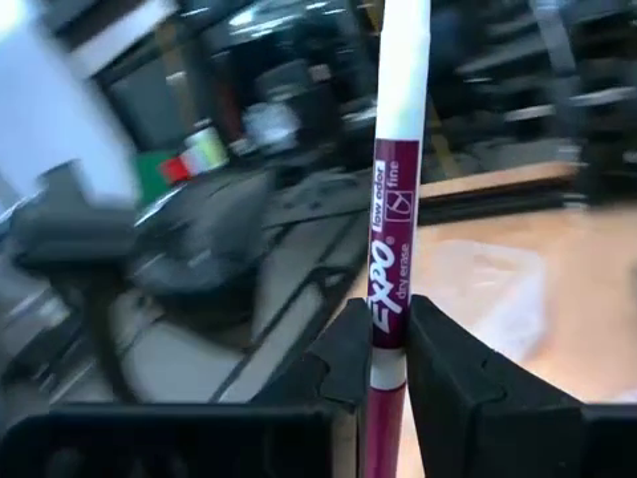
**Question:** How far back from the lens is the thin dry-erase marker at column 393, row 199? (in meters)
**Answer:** Approx. 0.091 meters

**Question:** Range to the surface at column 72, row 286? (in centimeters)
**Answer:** Approx. 26.1 centimeters

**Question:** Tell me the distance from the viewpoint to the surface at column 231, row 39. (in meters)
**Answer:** Approx. 3.652 meters

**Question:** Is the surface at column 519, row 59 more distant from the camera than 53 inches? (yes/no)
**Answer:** No

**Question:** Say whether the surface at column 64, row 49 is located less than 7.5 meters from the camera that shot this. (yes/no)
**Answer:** Yes

